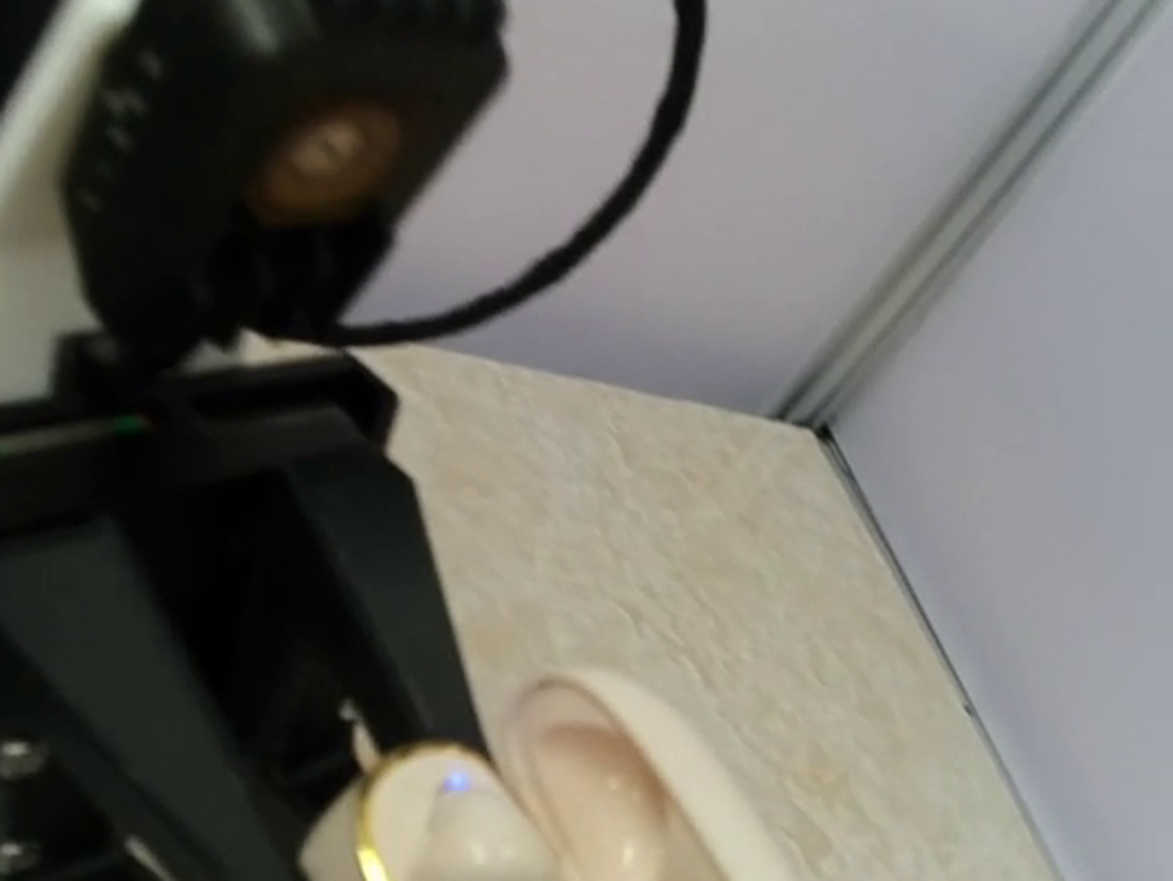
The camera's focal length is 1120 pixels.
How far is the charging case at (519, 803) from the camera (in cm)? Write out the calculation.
Real size ≈ 4.3 cm
Edges: (335, 803), (749, 803)
Apparent size = 749 − 335 = 414 px
Distance from the camera = focal length × real size ÷ apparent size = 1120 × 4.3 ÷ 414 = 11.6 cm
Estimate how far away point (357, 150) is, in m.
0.11
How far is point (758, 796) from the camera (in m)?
0.54
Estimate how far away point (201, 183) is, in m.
0.10
